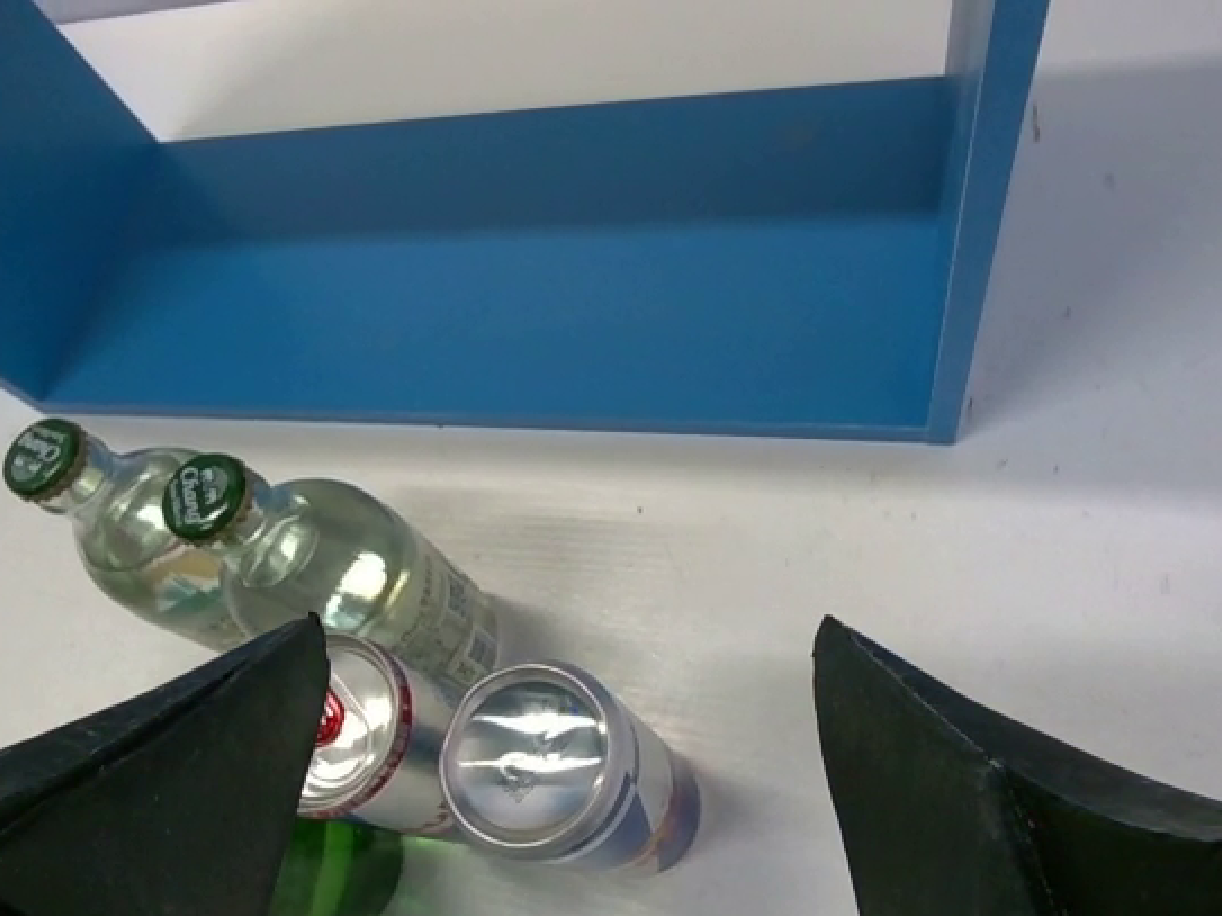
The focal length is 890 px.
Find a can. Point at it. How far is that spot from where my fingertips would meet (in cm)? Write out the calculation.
Where the fingertips would meet: at (565, 645), depth ~ 14.9 cm
Can: at (556, 777), depth ~ 22.1 cm
Forward = object depth - fingertip depth = 22.1 - 14.9 = 7.2 cm
Right of the fingertips ~ -0.5 cm
Down from the fingertips ~ 4.2 cm
Distance = sqrt(forward**2 + right**2 + down**2) = sqrt(7.2**2 + (-0.5)**2 + 4.2**2) = 8.4 cm
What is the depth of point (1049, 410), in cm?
36.5
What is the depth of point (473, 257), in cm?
46.8
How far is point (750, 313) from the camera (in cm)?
40.9
